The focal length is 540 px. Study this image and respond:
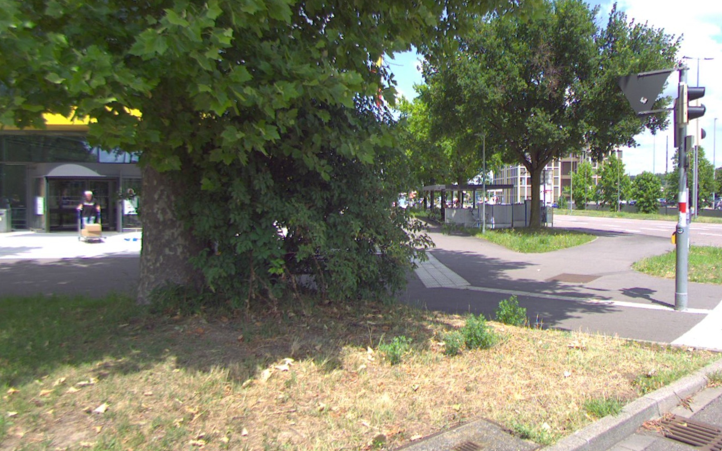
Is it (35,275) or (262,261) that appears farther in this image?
(35,275)

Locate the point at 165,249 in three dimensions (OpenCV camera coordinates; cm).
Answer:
(-208, 25, 602)

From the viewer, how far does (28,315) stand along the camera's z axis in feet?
22.1

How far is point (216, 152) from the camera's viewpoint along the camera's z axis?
4.86 m

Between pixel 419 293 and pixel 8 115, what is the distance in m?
7.25

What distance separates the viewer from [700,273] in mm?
10425

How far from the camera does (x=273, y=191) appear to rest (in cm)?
579

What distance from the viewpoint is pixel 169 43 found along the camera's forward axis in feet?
11.7

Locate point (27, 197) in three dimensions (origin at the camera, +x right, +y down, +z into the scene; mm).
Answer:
(-14892, -1265, 25675)

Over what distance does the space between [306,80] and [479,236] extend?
2021cm

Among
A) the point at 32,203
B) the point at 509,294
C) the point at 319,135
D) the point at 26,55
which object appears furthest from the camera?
the point at 32,203

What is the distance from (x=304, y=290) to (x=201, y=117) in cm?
235

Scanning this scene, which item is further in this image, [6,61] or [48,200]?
[48,200]

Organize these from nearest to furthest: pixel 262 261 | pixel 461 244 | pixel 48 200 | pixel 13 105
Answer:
pixel 13 105, pixel 262 261, pixel 461 244, pixel 48 200

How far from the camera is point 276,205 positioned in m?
5.23

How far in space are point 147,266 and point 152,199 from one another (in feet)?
2.28

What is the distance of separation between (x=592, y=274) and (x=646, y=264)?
6.37ft

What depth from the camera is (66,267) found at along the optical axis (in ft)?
48.6

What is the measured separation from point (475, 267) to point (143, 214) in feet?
28.2

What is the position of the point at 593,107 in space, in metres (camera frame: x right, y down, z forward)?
(9.63, -4.71, 21.15)

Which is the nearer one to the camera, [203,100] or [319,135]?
[203,100]

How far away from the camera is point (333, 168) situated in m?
5.84

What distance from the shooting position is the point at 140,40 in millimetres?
3579
